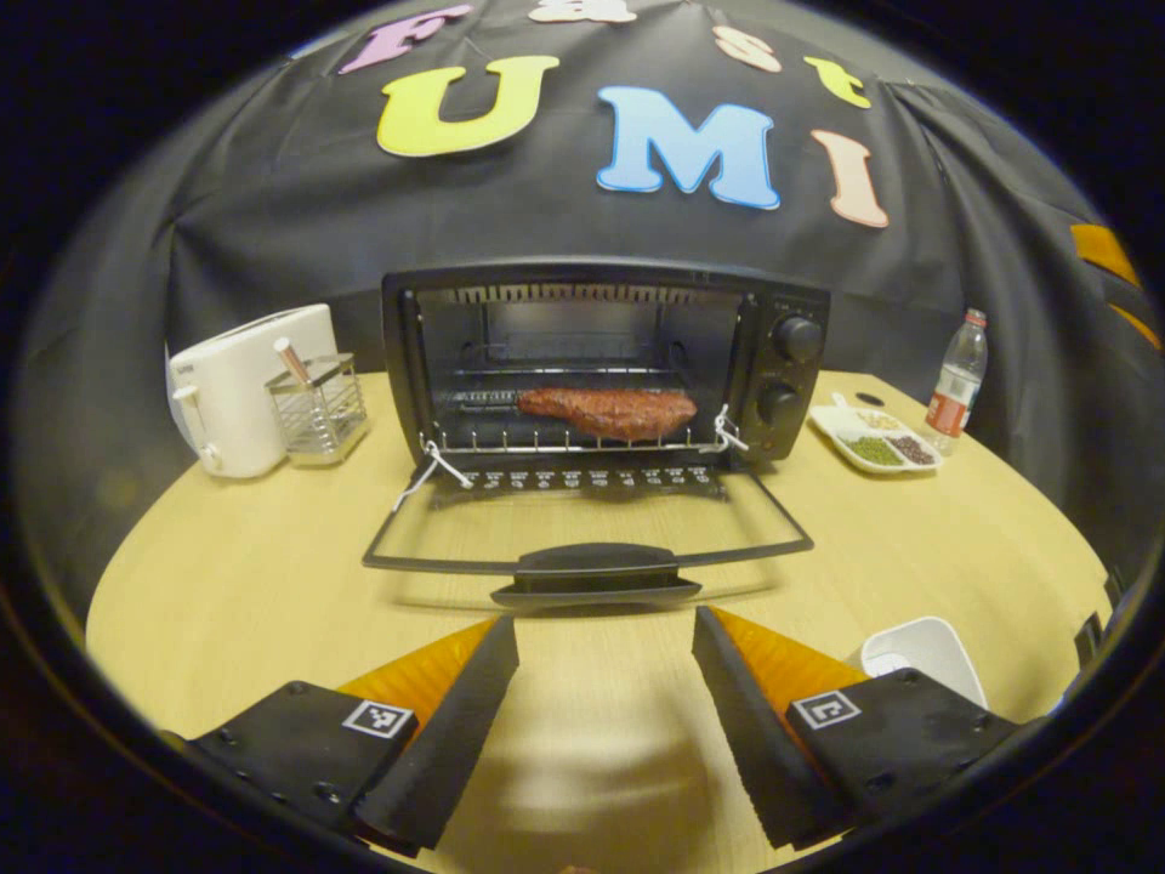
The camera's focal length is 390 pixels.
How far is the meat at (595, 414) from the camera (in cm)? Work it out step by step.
Real size: about 13.7 cm
Edges: (521, 412), (691, 417)
Apparent size = sqrt((691 - 521)^2 + (417 - 412)^2) = 170 px
Depth = focal length * real size / apparent size = 390 * 13.7 / 170 = 31.4 cm
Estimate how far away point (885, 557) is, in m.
0.248
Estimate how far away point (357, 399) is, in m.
0.419
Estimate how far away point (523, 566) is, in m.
0.210
